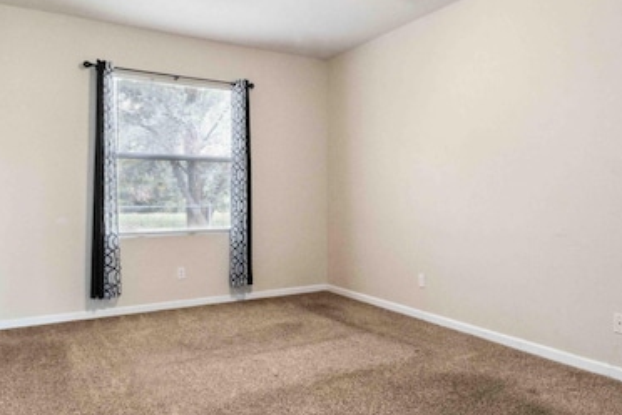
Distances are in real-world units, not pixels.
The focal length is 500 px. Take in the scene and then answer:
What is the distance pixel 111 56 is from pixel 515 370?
4.09 meters

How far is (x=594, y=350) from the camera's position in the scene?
2.73m

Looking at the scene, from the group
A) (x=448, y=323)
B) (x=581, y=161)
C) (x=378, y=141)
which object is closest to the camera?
(x=581, y=161)

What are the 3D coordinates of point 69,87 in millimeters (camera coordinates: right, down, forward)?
(-1983, -990, 4421)

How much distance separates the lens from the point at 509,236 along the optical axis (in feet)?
10.8

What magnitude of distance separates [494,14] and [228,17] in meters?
2.16

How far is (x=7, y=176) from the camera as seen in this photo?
4212 mm

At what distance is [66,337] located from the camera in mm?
3858

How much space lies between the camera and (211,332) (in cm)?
388

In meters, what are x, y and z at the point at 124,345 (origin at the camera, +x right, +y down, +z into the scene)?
(-1.28, 0.97, 3.59)

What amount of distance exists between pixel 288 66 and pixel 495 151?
270 cm

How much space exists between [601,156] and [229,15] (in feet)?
10.0

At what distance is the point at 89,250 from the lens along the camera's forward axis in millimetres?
4461

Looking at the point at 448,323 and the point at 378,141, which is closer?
the point at 448,323

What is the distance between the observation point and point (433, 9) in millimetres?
3911

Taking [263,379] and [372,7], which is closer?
[263,379]

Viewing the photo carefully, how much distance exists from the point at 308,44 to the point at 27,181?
273cm

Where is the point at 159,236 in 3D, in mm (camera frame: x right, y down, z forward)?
(-1361, 275, 4729)

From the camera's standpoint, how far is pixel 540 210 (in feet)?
10.0

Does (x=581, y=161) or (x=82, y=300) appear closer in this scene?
(x=581, y=161)

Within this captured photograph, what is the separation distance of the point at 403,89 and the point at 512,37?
121 centimetres

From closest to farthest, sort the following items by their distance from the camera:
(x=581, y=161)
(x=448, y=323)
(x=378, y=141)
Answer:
1. (x=581, y=161)
2. (x=448, y=323)
3. (x=378, y=141)

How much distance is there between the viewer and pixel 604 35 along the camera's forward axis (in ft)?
8.78
